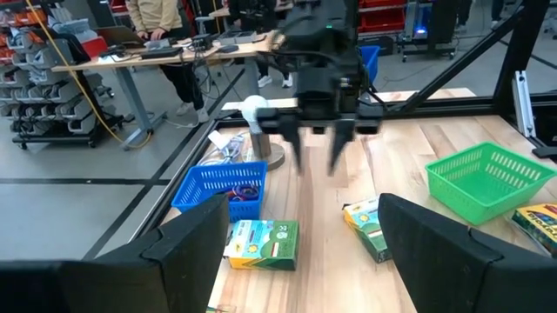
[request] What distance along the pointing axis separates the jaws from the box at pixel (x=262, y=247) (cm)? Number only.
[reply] 24.3
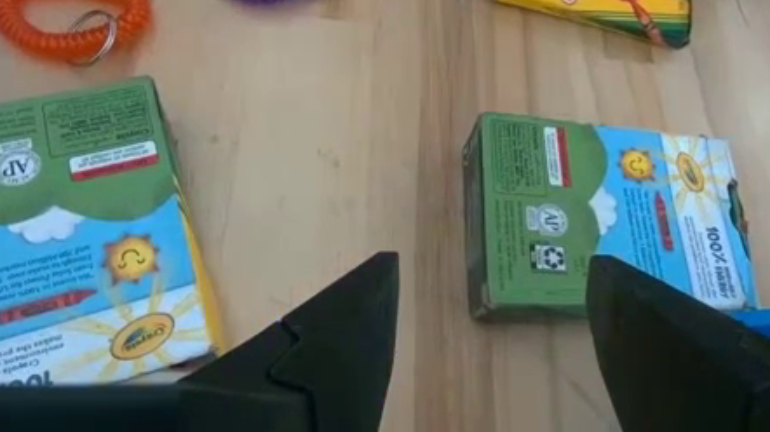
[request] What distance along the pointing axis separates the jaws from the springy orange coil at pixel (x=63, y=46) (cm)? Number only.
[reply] 11.8
